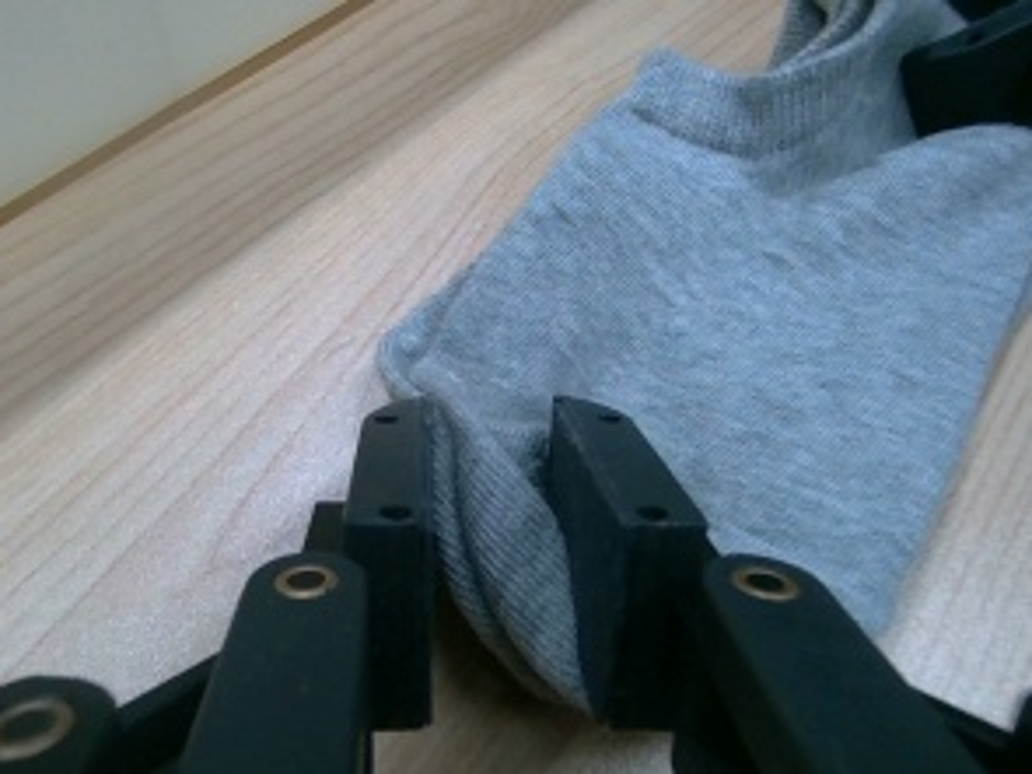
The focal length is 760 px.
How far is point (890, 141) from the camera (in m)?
0.142
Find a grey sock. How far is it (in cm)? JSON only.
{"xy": [764, 271], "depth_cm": 12.4}
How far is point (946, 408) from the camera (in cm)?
10.9
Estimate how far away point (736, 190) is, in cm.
13.2
